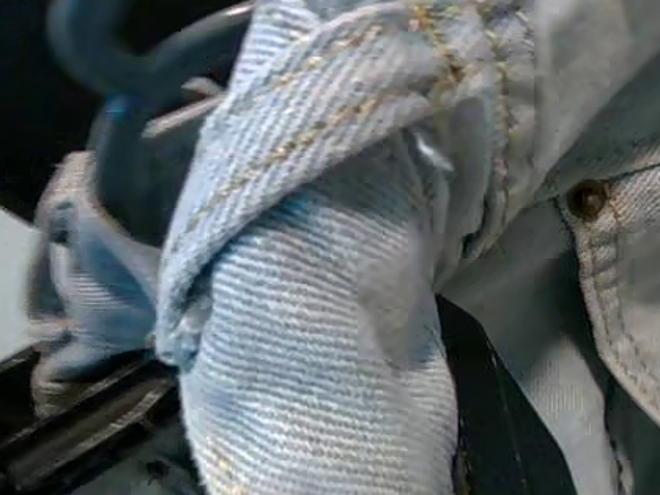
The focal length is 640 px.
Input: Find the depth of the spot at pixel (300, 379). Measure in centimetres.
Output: 6.5 centimetres
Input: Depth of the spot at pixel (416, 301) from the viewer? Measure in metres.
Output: 0.067 metres
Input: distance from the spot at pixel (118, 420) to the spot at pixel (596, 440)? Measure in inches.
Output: 3.4 inches
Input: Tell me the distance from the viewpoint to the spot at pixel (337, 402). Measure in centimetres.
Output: 6.4 centimetres
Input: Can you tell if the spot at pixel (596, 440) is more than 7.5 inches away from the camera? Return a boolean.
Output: false
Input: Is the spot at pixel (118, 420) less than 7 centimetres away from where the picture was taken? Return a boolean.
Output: false
